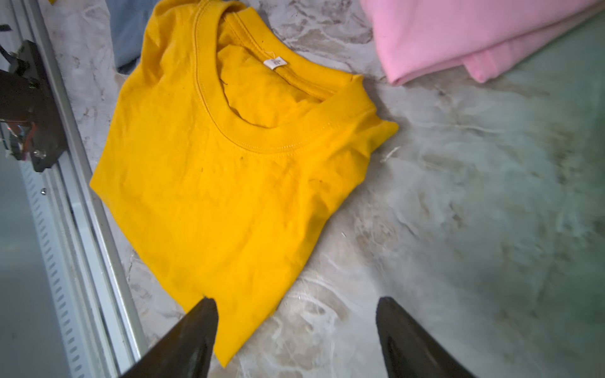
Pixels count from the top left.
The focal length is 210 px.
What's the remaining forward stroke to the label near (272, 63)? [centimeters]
14.6 centimeters
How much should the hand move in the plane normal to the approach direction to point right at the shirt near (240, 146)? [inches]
left: 2.0 inches; up: 1.4 inches
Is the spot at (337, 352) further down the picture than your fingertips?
yes
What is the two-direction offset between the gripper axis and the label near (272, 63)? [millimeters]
left: 24 millimeters; up: 96 millimeters
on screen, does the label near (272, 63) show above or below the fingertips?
above
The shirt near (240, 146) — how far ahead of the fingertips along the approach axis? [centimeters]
11.7 centimeters
